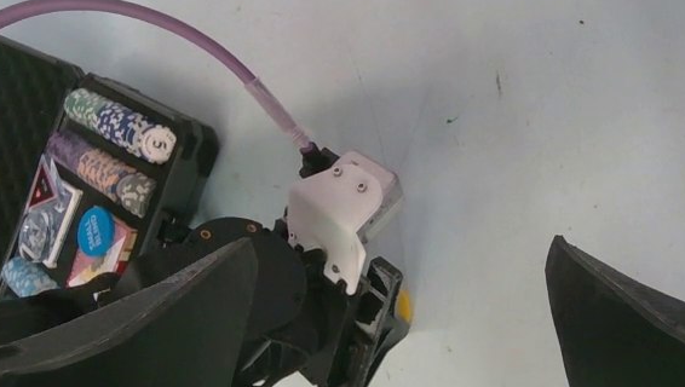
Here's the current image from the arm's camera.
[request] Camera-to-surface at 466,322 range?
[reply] 39.2 cm.
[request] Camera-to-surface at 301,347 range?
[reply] 30.2 cm.
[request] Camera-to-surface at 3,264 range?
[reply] 67.2 cm.
